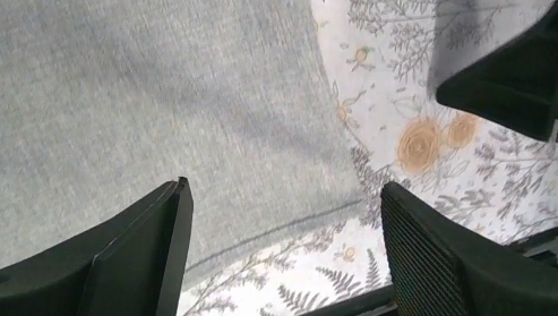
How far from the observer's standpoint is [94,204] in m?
0.26

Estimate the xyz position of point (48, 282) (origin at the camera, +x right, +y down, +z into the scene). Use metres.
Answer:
(-0.033, 0.018, 0.071)

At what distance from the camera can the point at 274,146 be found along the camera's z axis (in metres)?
0.30

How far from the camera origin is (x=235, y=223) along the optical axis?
0.30 meters

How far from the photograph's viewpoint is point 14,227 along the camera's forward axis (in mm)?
246

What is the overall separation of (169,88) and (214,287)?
0.13m

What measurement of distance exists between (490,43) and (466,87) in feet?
0.22

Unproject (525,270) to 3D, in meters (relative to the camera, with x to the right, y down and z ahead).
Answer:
(0.040, 0.018, 0.079)

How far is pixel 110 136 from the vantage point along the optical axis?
25.3 cm

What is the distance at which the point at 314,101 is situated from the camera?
11.81 inches

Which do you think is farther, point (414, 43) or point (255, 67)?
point (414, 43)

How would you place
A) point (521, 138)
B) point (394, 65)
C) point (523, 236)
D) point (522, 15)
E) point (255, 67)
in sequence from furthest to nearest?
point (523, 236) > point (521, 138) > point (522, 15) > point (394, 65) > point (255, 67)

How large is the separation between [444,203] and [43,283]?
0.35m

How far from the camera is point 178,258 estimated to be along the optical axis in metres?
0.14

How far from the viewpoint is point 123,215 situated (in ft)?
0.37

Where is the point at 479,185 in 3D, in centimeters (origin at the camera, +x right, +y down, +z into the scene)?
(16.3, 2.2, 39.4)

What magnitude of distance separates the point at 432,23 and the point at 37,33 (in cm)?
24.1

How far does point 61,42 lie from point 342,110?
0.551 ft

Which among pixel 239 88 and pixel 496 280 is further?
pixel 239 88

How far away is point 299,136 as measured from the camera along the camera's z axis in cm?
30.3

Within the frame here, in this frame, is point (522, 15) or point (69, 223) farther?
point (522, 15)

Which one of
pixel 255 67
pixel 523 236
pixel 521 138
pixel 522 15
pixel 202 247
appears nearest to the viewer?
pixel 255 67

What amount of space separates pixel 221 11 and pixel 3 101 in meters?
0.12
